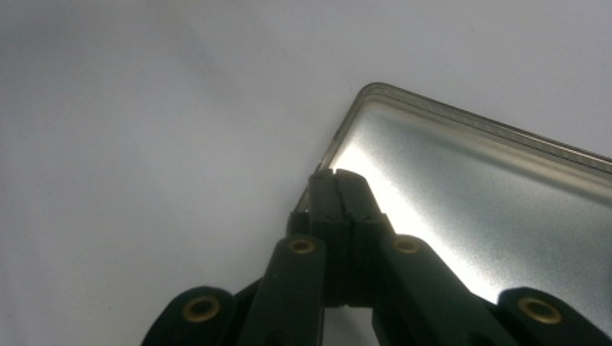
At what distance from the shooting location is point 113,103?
0.140 metres

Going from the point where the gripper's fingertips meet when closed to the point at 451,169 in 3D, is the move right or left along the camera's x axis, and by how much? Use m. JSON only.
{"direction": "right", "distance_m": 0.048}

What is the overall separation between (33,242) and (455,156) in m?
0.162

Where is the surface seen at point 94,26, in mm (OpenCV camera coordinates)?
(-109, -77, 161)

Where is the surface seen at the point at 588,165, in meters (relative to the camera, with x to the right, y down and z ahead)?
(0.109, -0.004, 0.120)

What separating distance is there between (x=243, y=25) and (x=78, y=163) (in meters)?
0.100

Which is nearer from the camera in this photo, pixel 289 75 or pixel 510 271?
pixel 510 271

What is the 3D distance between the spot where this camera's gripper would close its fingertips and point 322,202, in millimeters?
30

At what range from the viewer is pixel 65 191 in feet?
0.399

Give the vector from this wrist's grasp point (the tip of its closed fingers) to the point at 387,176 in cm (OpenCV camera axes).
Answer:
(2.2, -0.8, 0.9)

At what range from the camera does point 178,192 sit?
0.121 metres

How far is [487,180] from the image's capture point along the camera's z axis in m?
0.119

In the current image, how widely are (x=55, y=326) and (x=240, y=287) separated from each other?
0.061 m

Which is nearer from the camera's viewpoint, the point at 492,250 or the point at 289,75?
the point at 492,250

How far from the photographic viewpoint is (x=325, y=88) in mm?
142

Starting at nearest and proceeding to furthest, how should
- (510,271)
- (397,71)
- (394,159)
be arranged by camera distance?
(510,271) < (394,159) < (397,71)

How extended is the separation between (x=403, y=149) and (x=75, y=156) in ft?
0.440

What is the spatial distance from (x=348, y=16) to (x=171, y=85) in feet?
0.315

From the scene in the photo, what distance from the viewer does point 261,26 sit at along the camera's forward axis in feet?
0.525

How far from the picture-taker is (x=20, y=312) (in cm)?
10.3

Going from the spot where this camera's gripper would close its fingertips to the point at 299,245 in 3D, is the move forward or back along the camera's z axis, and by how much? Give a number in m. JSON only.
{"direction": "back", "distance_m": 0.041}

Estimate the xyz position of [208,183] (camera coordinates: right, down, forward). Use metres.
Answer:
(-0.038, 0.004, 0.122)

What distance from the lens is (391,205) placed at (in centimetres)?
11.5

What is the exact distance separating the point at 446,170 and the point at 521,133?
38mm

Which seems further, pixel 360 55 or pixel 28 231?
pixel 360 55

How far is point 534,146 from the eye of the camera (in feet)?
0.410

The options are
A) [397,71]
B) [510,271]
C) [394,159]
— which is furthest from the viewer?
[397,71]
